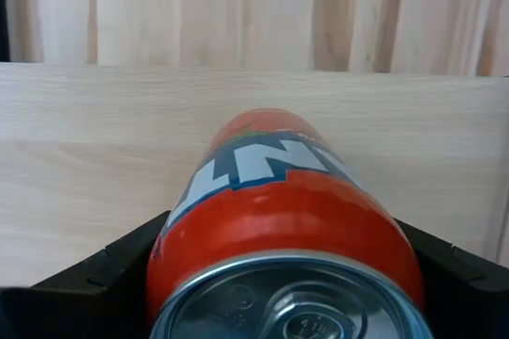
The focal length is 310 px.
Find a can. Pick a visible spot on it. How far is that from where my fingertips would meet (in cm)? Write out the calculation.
Where the fingertips would meet: at (269, 225), depth ≈ 11.0 cm
Can: at (284, 262), depth ≈ 5.5 cm
Ahead = object depth - fingertip depth = 5.5 - 11.0 = -5.5 cm
Right of the fingertips ≈ -0.2 cm
Down from the fingertips ≈ -0.3 cm
Total distance = sqrt(ahead^2 + right^2 + down^2) = sqrt((-5.5)^2 + (-0.2)^2 + (-0.3)^2) = 5.5 cm
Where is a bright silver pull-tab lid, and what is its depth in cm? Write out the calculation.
Location: (278, 295)
Edge pixels: (174, 294), (403, 294)
Apparent size = 403 - 174 = 229 px
True size ≈ 4.3 cm
Distance from the camera = focal length * true size / apparent size = 310 * 4.3 / 229 = 5.8 cm
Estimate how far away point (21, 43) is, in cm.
32.3
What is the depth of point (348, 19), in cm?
31.1
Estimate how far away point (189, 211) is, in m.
0.066
